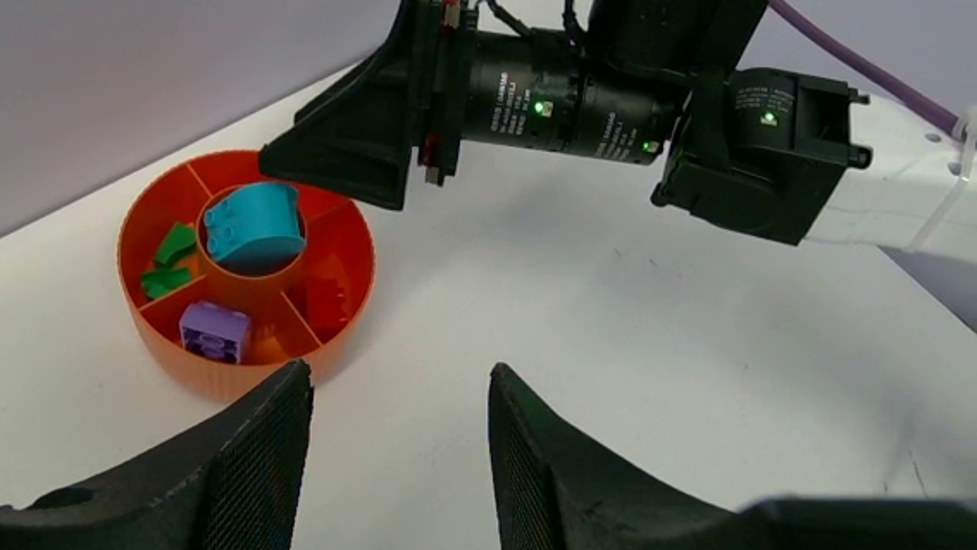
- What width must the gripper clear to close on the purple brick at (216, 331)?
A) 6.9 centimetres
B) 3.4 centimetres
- B
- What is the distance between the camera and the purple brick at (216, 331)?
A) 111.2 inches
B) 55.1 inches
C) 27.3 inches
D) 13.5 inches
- D
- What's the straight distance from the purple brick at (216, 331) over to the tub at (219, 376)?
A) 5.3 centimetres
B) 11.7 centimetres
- A
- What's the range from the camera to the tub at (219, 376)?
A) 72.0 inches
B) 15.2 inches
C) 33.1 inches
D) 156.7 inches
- B
